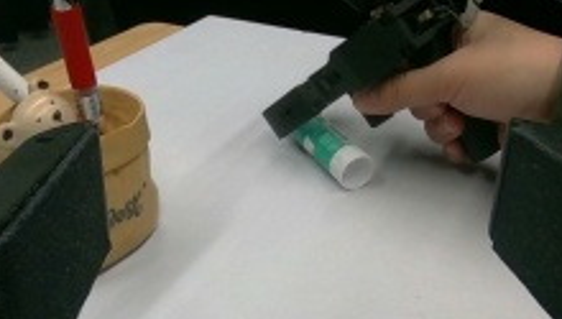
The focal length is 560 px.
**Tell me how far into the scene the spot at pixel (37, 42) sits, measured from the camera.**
244.2 cm

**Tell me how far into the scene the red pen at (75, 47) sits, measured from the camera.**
22.8 cm

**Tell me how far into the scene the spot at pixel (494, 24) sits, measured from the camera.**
32.6 cm

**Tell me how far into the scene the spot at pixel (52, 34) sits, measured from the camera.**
252.4 cm

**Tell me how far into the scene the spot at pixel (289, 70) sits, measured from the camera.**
53.1 cm

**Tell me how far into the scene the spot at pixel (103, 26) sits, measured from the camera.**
156.2 cm

